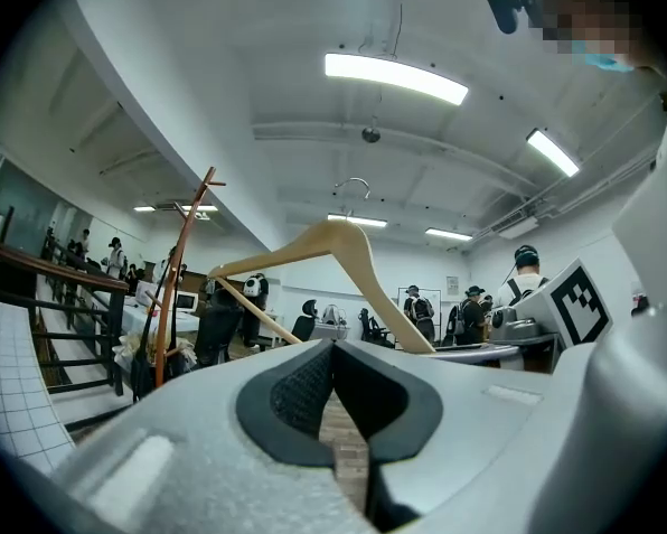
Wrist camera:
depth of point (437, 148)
around 6.5 ft
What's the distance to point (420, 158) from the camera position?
around 7.0 ft
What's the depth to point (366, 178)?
around 9.6 ft
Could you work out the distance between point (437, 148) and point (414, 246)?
around 9.5 ft
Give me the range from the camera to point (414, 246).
around 14.8 ft
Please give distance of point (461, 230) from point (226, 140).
around 16.1 ft
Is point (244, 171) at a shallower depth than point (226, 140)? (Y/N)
N
